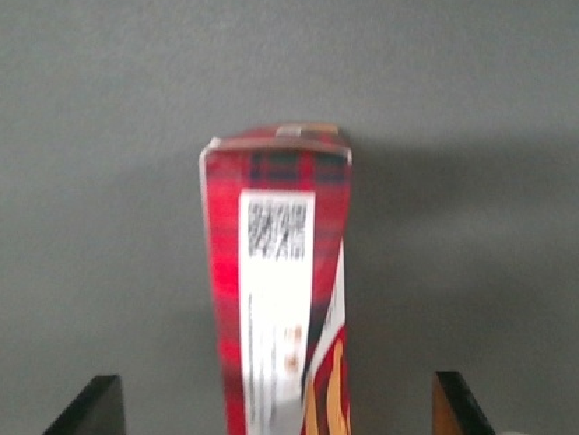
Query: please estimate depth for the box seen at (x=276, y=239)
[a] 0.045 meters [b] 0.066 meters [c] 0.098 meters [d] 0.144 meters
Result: [d]
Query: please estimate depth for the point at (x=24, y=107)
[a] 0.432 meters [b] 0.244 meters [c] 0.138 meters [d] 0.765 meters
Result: [b]
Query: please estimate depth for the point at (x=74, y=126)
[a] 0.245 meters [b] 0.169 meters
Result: [a]
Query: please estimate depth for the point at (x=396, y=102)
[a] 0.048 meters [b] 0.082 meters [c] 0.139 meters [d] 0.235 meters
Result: [d]
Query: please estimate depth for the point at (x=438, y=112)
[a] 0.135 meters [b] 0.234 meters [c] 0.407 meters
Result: [b]
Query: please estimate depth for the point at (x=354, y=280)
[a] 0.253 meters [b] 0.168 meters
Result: [a]
